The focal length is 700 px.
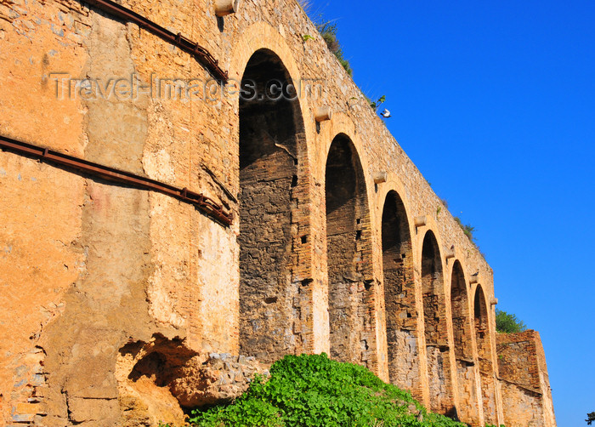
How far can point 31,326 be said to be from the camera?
4.88m

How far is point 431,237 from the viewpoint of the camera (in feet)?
57.2

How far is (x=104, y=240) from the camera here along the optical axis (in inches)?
215

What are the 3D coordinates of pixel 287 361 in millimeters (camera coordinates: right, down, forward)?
(-116, 1753, 8289)

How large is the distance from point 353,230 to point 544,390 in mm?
14392

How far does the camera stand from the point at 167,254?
5.88 metres

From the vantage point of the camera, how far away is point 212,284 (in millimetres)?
6504

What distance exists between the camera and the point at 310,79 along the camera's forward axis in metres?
10.4

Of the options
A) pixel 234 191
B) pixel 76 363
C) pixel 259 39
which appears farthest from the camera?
pixel 259 39

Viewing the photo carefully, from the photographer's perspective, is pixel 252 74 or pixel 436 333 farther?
pixel 436 333

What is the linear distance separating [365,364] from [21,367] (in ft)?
24.1

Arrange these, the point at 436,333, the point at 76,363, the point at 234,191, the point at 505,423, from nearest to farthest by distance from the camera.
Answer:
the point at 76,363
the point at 234,191
the point at 436,333
the point at 505,423

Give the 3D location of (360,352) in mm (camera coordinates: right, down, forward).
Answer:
(1034, 2268, 11383)

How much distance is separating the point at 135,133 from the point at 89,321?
164 cm

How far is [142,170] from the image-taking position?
5832mm

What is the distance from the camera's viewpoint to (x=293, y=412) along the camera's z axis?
660 cm

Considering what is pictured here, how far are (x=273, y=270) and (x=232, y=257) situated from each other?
252cm

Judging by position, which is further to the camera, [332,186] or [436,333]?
[436,333]

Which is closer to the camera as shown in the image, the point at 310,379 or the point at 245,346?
the point at 310,379

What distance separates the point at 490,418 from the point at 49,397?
1824 cm

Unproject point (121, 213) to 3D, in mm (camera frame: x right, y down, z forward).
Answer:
(-1418, -3, 5605)

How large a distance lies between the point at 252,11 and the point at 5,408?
18.6 ft

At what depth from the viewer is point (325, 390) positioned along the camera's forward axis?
7535mm
